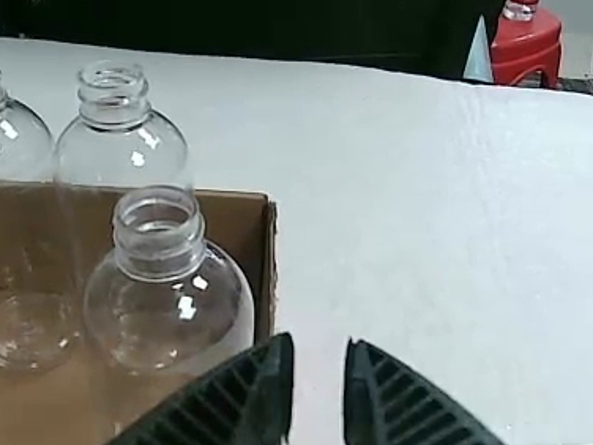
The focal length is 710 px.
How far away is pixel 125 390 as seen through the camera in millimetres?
168

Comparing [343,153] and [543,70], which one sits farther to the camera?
[543,70]

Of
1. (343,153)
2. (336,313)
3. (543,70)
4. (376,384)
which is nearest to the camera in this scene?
(376,384)

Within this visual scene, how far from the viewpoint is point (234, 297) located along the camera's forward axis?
16.1 cm

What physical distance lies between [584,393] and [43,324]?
204mm

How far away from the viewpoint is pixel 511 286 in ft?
1.006

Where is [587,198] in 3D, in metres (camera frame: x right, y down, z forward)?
(0.150, -0.013, 0.361)

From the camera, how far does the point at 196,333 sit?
0.512 ft

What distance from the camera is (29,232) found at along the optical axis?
0.232 meters

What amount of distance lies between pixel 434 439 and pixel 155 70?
36.7cm

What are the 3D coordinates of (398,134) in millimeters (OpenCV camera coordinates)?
(57, -49, 396)

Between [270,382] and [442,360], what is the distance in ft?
0.542

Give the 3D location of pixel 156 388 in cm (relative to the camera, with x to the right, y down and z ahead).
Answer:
(-3.2, 3.8, 16.3)

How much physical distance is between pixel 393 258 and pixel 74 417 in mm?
147

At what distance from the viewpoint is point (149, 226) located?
0.150 m

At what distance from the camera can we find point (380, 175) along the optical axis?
1.193ft

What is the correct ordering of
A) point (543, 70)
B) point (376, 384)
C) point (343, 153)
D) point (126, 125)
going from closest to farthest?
point (376, 384), point (126, 125), point (343, 153), point (543, 70)

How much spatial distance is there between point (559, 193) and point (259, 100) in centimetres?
17.4

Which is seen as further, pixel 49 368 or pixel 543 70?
pixel 543 70

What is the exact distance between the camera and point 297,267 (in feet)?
1.008

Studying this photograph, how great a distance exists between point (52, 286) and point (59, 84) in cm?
18.6

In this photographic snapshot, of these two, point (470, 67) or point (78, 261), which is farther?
point (470, 67)

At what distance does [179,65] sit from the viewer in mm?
439
